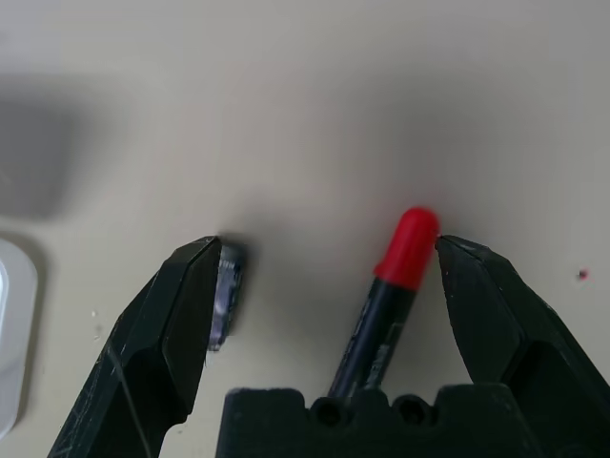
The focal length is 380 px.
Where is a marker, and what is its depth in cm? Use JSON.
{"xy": [398, 272], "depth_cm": 14.7}
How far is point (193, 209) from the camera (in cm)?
15.8
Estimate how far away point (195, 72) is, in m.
0.155
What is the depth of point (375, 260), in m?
0.159
